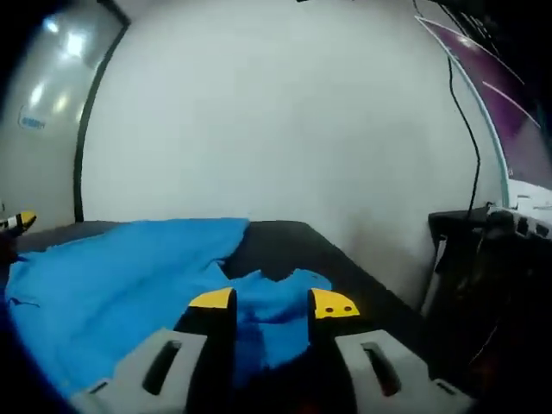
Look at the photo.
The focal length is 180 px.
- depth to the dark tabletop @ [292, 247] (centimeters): 36.0
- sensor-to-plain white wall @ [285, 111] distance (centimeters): 64.1
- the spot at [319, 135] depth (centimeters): 65.4
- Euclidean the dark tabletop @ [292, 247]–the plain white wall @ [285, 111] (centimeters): 52.9
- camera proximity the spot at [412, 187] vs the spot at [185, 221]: spot at [185, 221]
